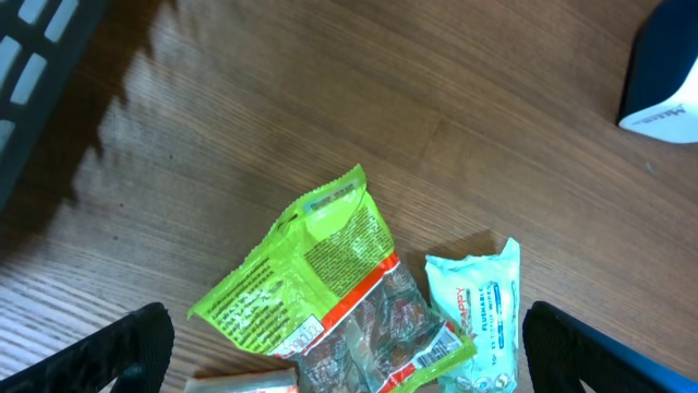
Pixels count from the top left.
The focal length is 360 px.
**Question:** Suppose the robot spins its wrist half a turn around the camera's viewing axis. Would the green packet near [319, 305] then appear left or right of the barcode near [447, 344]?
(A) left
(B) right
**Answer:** (B)

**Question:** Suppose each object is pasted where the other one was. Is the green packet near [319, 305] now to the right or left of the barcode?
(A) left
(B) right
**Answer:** (B)

